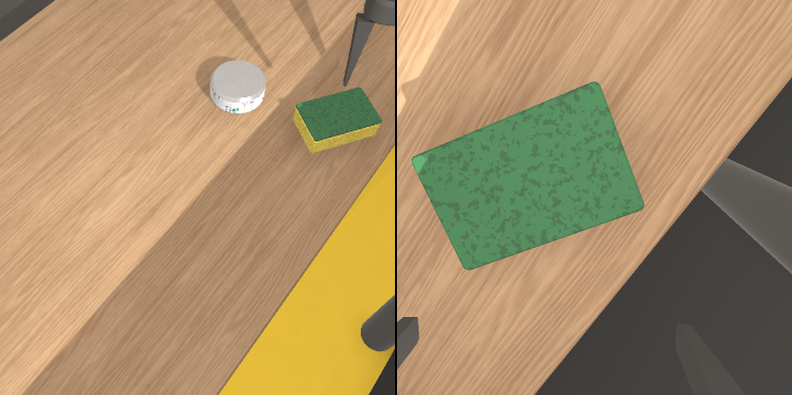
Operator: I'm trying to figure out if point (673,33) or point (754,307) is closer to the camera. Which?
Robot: point (673,33)
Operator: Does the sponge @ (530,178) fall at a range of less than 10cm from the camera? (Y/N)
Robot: N
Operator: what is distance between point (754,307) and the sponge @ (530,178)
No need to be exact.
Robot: 47cm
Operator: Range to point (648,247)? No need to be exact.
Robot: 23cm
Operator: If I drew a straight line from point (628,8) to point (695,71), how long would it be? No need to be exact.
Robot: 5cm
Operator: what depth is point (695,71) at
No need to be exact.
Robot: 20cm
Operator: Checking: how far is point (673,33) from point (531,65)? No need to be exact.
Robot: 8cm
